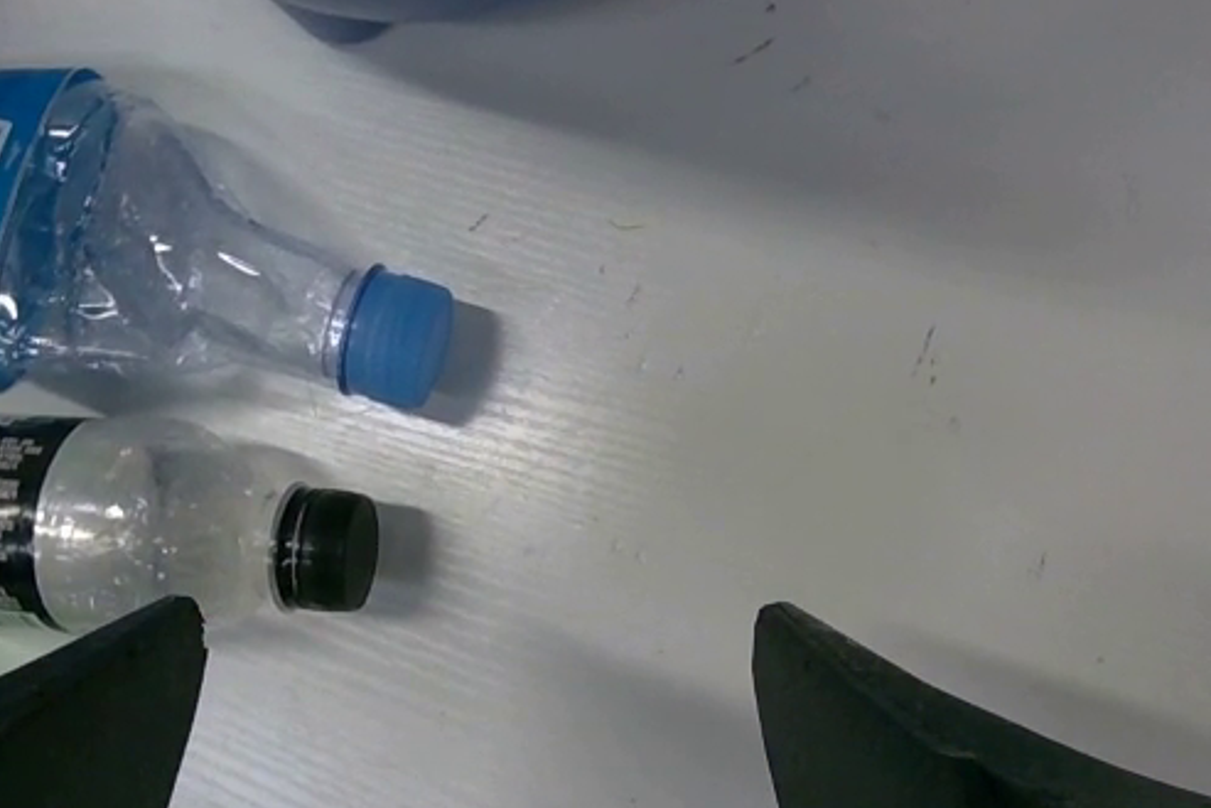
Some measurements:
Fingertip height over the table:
99 mm
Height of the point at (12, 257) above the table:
48 mm
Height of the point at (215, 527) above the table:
39 mm
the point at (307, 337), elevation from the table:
30 mm
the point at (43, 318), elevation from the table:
45 mm
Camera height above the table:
242 mm
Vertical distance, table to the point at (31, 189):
46 mm
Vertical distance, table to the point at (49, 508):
54 mm
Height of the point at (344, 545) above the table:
31 mm
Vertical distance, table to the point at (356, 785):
0 mm
